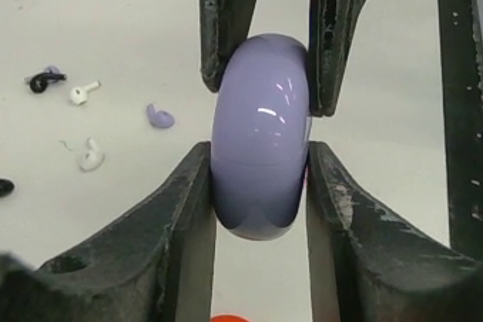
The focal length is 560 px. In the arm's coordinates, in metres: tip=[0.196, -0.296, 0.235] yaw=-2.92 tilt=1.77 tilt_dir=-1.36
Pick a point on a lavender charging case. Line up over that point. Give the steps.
Lavender charging case: at (261, 104)
Spot straight below the gripper: (260, 153)
Gap right in the image ~ 0.002 m
Gap up in the image ~ -0.015 m (measured in the arm's xy plane; from this camera angle, the point appears above the landing spot)
Image right, in the arm's axes = (cos(yaw), sin(yaw)) = (cos(-2.92), sin(-2.92)) = (-0.976, -0.220)
Image up, in the arm's axes = (-sin(yaw), cos(yaw)) = (0.220, -0.976)
Move = gap right * image right + gap up * image up = 0.002 * (-0.976, -0.220) + (-0.015) * (0.220, -0.976) = (-0.005, 0.014) m
New position = tip + move = (0.196, -0.296) + (-0.005, 0.014) = (0.191, -0.282) m
Distance to move = sqrt((-0.005)**2 + 0.014**2) = 0.015 m
Lined up before the move (within 0.02 m)? 0.015 < 0.02, so yes
